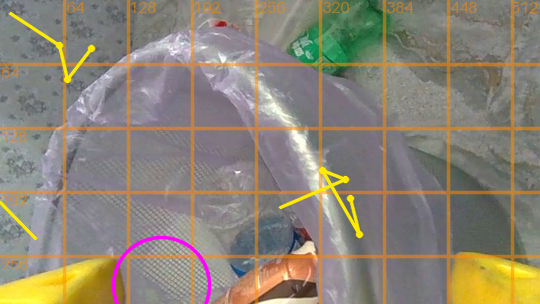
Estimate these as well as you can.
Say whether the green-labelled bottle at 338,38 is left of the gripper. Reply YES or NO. NO
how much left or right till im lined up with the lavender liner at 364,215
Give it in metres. Right: 0.025 metres
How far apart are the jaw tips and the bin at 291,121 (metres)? 0.052 metres
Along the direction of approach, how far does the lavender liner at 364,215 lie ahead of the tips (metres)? 0.032 metres
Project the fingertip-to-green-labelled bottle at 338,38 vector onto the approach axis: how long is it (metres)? 0.352 metres
